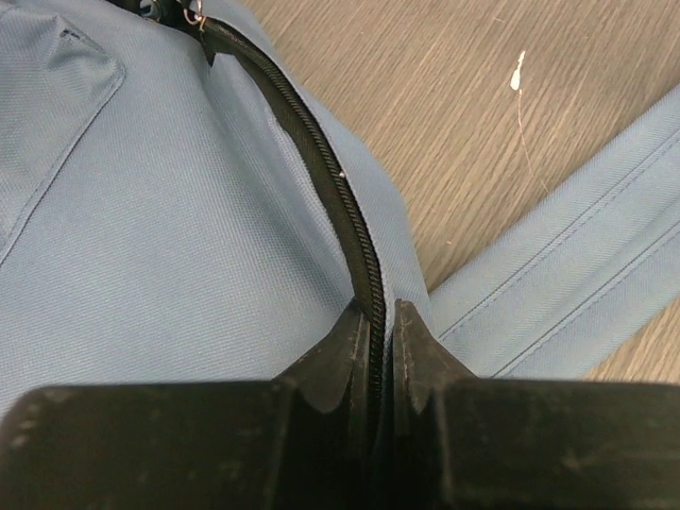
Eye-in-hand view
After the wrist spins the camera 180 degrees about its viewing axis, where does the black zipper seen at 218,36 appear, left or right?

right

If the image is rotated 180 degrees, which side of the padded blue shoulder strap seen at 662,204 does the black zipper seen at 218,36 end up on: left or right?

right

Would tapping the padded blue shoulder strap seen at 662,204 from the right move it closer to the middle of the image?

yes

